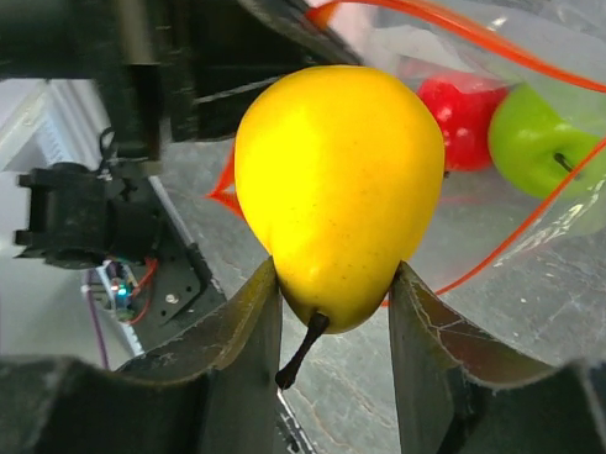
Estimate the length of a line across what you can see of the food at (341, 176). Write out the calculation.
Physical span ≈ 7.5 cm
Opposite edges: (318, 68), (372, 313)
Apparent span = √((372 - 318)² + (313 - 68)²) = 251 px
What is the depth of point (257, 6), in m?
0.14
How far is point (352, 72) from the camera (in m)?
0.15
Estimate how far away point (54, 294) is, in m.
0.58
